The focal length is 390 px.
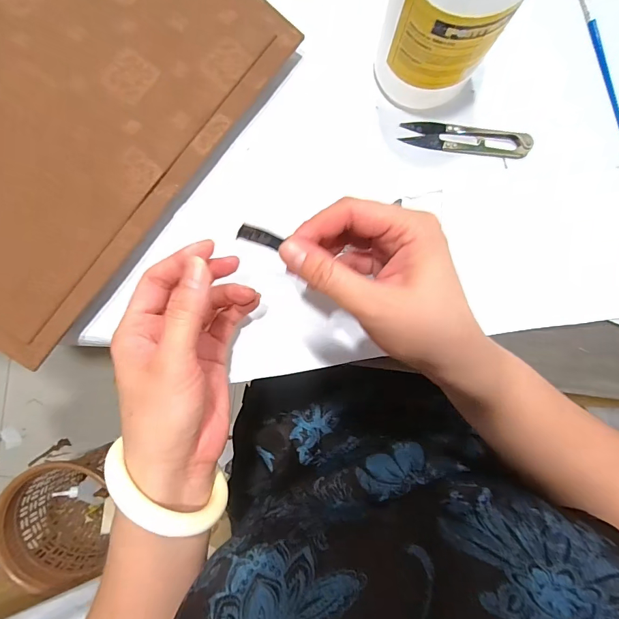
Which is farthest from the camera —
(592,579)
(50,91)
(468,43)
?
(50,91)

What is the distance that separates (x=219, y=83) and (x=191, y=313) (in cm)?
19.2

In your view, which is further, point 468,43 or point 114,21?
point 114,21

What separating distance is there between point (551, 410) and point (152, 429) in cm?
23.9

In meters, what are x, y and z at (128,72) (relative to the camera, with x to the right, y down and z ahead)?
(-0.133, -0.174, 0.284)

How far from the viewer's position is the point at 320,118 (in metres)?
0.329

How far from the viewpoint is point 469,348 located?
0.208 meters

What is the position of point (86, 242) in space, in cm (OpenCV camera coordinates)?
(-16.9, -5.1, 29.5)

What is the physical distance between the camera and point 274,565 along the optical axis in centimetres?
21.5

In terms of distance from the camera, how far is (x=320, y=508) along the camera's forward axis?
263 mm

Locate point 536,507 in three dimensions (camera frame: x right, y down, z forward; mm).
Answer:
(129, 113, 221)

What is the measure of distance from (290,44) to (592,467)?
0.370 meters

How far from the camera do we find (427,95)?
320mm

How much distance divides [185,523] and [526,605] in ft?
0.595

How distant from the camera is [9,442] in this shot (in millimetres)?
1101

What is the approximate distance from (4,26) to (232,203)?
0.196 m

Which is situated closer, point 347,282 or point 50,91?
point 347,282

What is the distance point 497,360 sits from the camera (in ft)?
0.718

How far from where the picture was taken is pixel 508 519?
0.698ft

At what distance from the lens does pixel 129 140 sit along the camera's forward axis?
0.286 m

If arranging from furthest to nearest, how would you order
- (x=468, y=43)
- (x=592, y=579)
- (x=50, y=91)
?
(x=50, y=91), (x=468, y=43), (x=592, y=579)

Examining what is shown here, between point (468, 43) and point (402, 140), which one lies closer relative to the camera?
point (468, 43)

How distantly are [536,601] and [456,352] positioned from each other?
0.115 m
